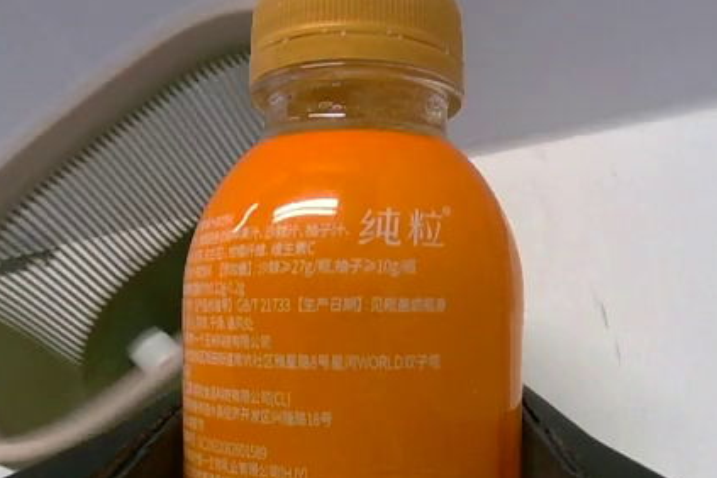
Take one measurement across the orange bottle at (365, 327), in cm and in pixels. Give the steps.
Real size ≈ 5.6 cm
Opposite edges: (183, 327), (519, 327)
Size in the image = 519 − 183 = 336 px
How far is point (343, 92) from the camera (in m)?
0.109
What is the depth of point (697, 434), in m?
0.457
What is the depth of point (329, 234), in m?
0.098
